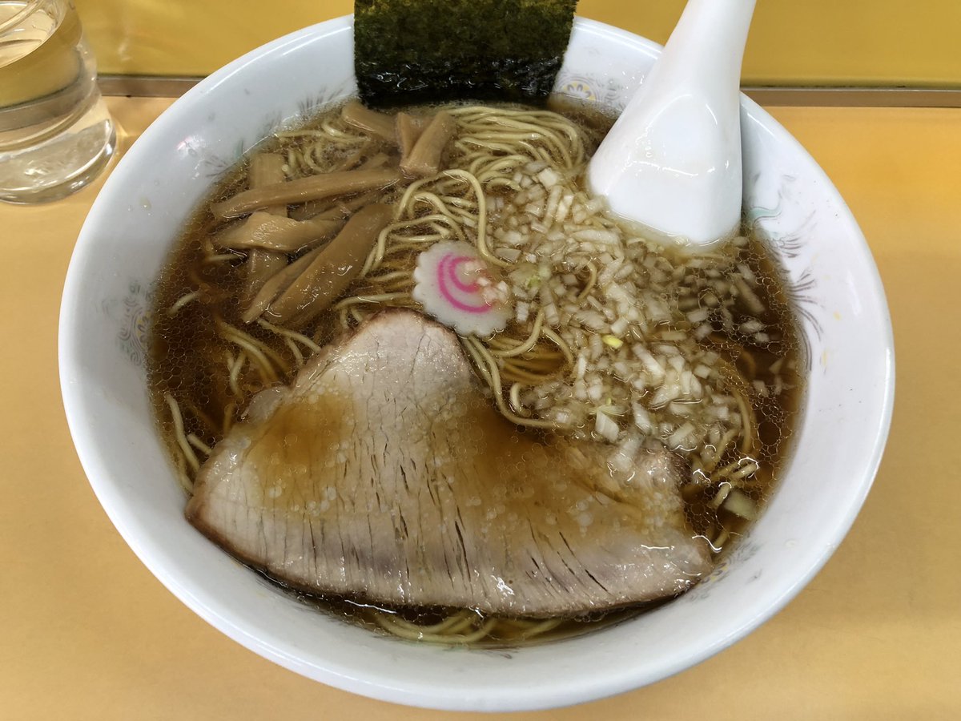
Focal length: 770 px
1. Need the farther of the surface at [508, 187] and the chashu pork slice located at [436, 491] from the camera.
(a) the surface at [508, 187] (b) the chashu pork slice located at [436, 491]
a
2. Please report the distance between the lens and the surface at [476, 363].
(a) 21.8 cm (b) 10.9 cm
a
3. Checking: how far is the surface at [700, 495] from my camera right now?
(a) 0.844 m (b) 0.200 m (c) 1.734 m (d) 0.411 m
b
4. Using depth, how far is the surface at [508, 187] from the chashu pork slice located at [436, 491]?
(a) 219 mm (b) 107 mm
b
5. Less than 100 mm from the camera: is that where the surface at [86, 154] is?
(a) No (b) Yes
a
